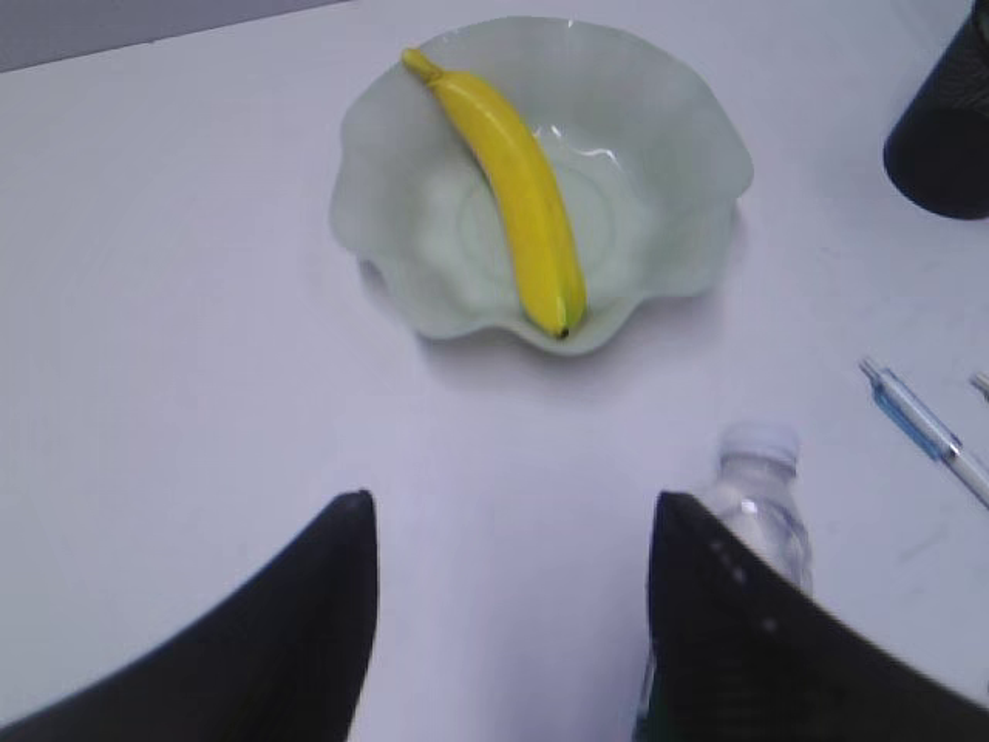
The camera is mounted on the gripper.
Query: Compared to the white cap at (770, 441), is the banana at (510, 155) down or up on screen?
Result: up
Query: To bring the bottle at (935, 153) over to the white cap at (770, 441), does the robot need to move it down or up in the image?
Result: down
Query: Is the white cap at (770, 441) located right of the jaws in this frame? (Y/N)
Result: Y
